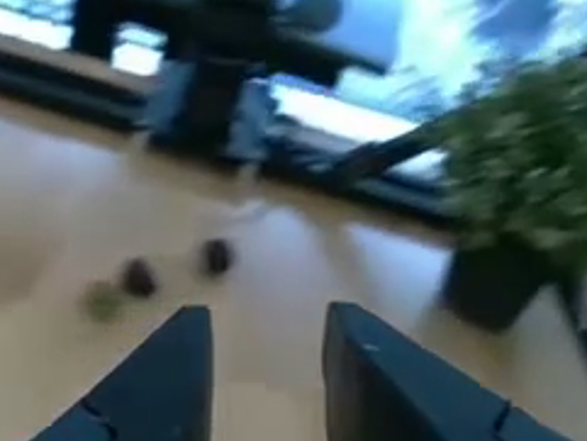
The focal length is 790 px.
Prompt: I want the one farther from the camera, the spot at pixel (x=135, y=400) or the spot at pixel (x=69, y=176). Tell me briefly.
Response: the spot at pixel (x=69, y=176)

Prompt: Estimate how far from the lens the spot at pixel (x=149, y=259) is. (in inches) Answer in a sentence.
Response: That's 23.2 in.

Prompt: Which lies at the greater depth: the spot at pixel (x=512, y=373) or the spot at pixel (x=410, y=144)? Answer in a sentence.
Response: It's the spot at pixel (x=410, y=144).

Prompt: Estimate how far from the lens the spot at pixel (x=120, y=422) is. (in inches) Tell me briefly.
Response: Maybe 2.8 in.

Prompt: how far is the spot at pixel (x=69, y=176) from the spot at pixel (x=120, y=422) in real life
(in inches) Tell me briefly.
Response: About 24.2 in, straight-line.

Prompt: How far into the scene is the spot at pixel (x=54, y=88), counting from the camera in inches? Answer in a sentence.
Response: It's 30.1 in away.

